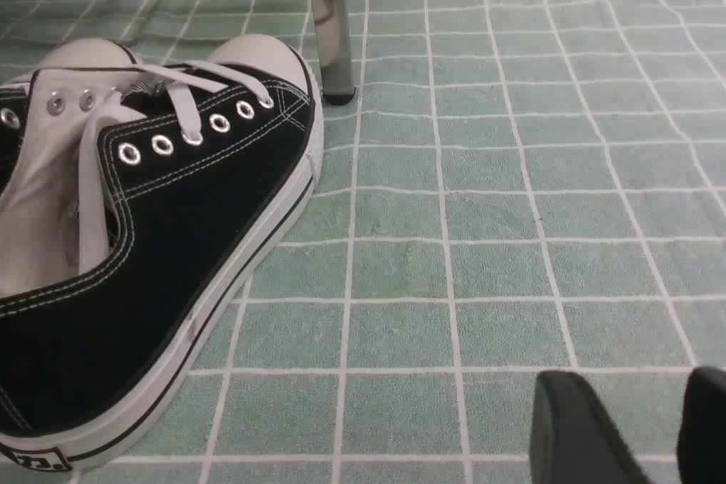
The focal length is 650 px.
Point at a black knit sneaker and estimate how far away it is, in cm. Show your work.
Pixel: (151, 202)
Edges: (18, 162), (225, 305)
Apparent span = sqrt((225 - 18)^2 + (305 - 162)^2) = 252 px
Actual span: about 10.2 cm
Distance = focal length * actual span / apparent span = 650 * 10.2 / 252 = 26.3 cm
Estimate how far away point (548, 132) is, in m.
0.402
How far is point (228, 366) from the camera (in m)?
0.285
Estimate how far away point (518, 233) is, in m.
0.338
